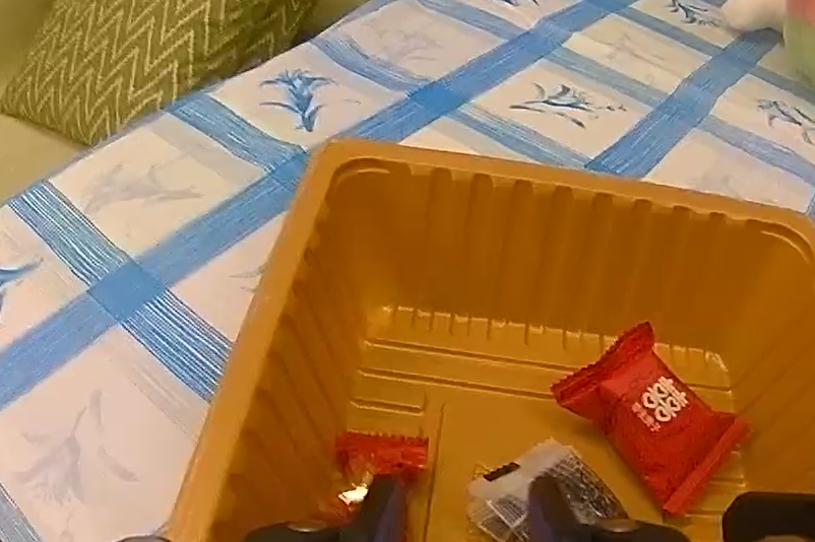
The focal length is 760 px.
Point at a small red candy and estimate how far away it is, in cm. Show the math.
Position in the image: (667, 432)
Edge pixels: (599, 358), (711, 473)
Span in the image = sqrt((711 - 599)^2 + (473 - 358)^2) = 161 px
True span ≈ 6.1 cm
Depth = focal length * true span / span in the image = 760 * 6.1 / 161 = 28.8 cm
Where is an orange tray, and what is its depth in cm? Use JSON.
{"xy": [429, 290], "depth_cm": 31.8}
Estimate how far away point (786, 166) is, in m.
0.442
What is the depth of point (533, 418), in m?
0.291
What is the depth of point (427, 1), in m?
0.538
